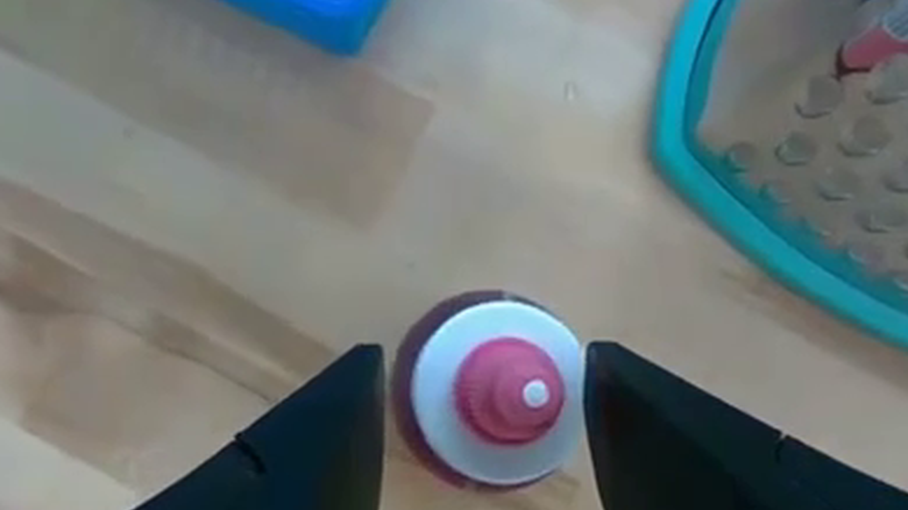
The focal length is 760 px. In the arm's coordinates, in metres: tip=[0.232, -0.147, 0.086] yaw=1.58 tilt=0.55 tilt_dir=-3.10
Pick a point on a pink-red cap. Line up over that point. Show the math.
Pink-red cap: at (490, 387)
Where the gripper would land: (503, 386)
Gap right in the picture ~ -0.003 m
Gap up in the picture ~ -0.001 m
Picture right, in the arm's axes = (cos(yaw), sin(yaw)) = (cos(1.58), sin(1.58)) = (-0.009, 1.000)
Picture up, in the arm's axes = (-sin(yaw), cos(yaw)) = (-1.000, -0.009)
Move = gap right * picture right + gap up * picture up = -0.003 * (-0.009, 1.000) + (-0.001) * (-1.000, -0.009) = (0.001, -0.003) m
Goal = tip + move = (0.232, -0.147) + (0.001, -0.003) = (0.233, -0.150) m
Distance to move = sqrt(0.001**2 + (-0.003)**2) = 0.003 m
Already lined up (within 0.02 m)? 0.003 < 0.02, so yes
